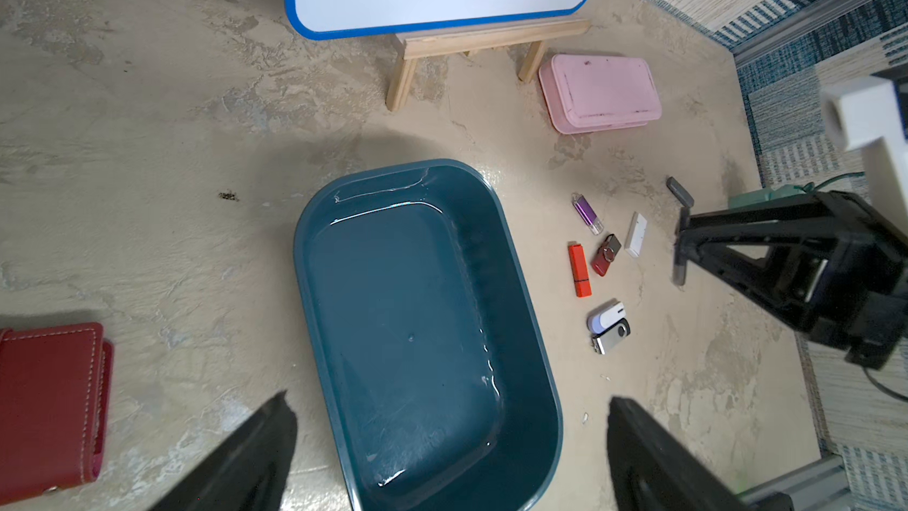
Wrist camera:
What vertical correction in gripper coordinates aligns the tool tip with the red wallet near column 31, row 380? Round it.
The TCP, moving up or down in gripper coordinates to center on the red wallet near column 31, row 380, needs to go 7 cm down.
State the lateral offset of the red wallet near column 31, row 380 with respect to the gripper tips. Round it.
The lateral offset of the red wallet from the gripper fingertips is 22 cm left.
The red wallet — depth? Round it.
The range from the camera to the red wallet is 19 cm.
